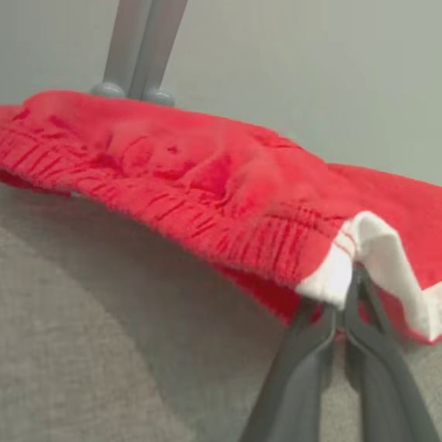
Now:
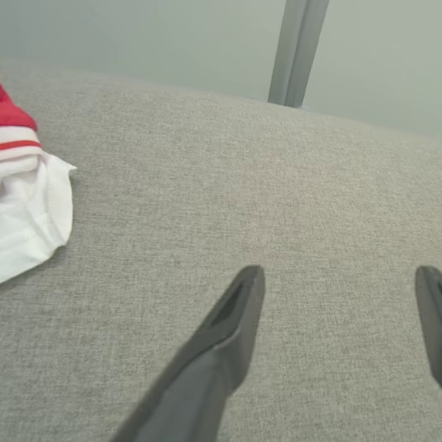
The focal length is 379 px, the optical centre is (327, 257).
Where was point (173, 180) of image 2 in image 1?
out of view
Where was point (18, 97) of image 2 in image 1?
out of view
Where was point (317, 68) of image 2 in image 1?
[187, 47]
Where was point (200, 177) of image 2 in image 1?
out of view
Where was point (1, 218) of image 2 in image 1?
out of view
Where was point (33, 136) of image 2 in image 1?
out of view
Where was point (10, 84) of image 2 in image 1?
out of view
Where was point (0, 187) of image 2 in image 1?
out of view
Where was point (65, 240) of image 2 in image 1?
out of view
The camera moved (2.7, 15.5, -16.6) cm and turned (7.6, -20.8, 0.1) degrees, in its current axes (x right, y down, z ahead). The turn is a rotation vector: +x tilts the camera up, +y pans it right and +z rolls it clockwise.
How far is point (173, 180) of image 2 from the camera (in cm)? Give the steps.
Match in image 1: out of view, so can't triangulate
Depth by eye ~ 24.6 cm
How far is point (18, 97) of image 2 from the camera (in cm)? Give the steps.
Match in image 1: out of view, so can't triangulate
Depth by eye ~ 27.2 cm
